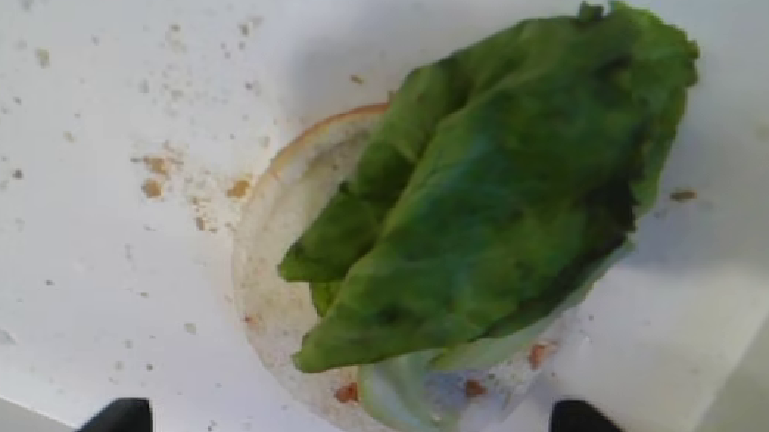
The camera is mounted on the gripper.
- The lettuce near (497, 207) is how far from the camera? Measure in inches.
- Roughly 5.8 in from the viewpoint.
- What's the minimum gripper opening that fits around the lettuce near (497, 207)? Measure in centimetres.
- Probably around 5.7 cm.
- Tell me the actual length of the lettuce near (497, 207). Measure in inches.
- Estimated 4.1 in.
